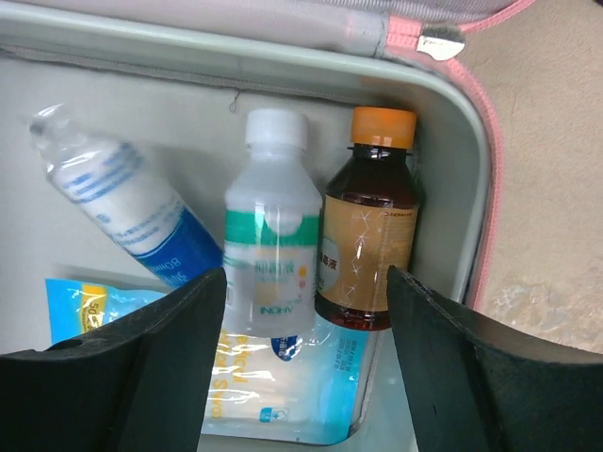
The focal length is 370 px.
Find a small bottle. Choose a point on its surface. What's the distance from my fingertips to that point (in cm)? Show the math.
Where the fingertips would meet: pixel (305, 276), depth ≈ 14.9 cm
Small bottle: pixel (371, 206), depth ≈ 15.9 cm
Forward = object depth - fingertip depth = 15.9 - 14.9 = 1.0 cm
Right of the fingertips ≈ 2.8 cm
Down from the fingertips ≈ -2.9 cm
Distance = √(forward² + right² + down²) = √(1.0² + 2.8² + (-2.9)²) = 4.2 cm
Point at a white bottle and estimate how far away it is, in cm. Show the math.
Pixel: (273, 201)
Opposite edges: (271, 337), (275, 109)
Apparent size = √((275 - 271)² + (337 - 109)²) = 228 px
True size ≈ 10.2 cm
Distance = focal length × true size / apparent size = 370 × 10.2 / 228 = 16.6 cm
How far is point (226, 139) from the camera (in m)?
0.187
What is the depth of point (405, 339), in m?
0.121
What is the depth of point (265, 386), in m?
0.211
